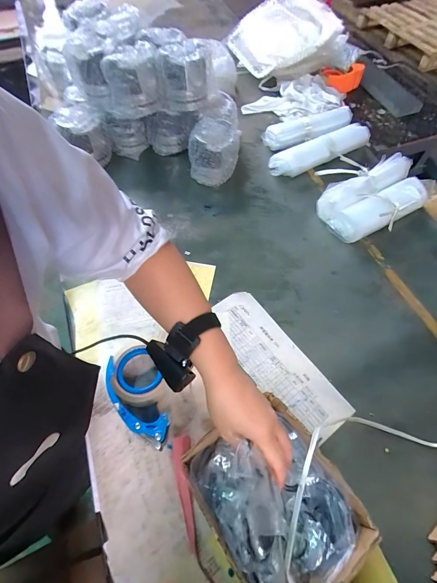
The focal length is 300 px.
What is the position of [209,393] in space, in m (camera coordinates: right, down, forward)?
(-0.010, 0.117, 0.339)

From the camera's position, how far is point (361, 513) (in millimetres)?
355

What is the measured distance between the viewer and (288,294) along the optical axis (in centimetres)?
59.7

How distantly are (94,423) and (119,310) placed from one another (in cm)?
20.0

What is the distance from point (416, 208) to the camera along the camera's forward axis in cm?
66.6

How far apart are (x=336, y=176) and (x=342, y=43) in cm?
56.4

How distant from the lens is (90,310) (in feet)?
1.861

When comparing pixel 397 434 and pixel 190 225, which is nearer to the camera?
pixel 397 434

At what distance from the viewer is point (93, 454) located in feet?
1.478

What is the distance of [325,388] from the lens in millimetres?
512

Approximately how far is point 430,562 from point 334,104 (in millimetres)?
1026

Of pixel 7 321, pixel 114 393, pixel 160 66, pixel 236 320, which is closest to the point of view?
pixel 7 321

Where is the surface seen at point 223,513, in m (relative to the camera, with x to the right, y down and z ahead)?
(0.007, 0.292, 0.390)

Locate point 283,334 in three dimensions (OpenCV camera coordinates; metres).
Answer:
(0.122, 0.081, 0.556)

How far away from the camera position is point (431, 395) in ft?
1.636

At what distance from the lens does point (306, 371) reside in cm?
52.4

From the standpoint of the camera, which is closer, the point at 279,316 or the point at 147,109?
the point at 279,316

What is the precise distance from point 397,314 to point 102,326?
1.838 ft

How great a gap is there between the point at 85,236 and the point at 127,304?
1.152 feet

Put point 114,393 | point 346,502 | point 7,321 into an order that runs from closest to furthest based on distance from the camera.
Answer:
point 7,321
point 346,502
point 114,393

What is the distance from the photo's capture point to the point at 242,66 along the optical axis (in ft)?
3.314

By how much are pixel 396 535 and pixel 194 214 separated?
0.677m

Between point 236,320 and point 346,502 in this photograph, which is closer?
point 346,502
